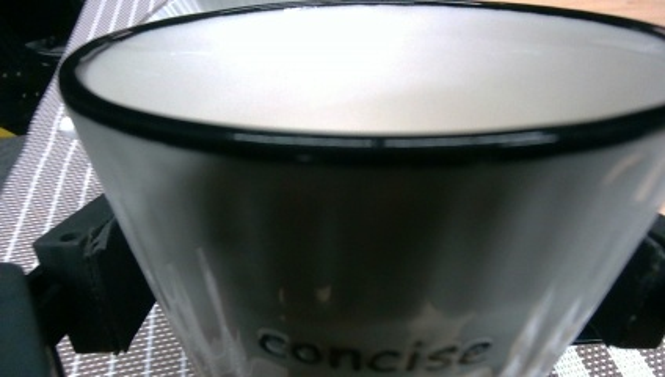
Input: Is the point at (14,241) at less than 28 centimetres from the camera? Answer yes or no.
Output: Yes.
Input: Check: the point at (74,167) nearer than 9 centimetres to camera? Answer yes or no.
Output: No.
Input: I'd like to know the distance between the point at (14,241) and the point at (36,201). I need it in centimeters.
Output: About 2.1 centimetres.
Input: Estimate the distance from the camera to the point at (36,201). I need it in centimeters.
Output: About 16.3 centimetres.
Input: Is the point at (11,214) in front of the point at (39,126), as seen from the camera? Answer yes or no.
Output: Yes.
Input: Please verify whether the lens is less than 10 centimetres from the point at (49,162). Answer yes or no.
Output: No.
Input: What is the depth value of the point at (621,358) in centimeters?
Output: About 12.4 centimetres.
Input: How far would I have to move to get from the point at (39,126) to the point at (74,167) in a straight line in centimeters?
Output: About 4.5 centimetres.
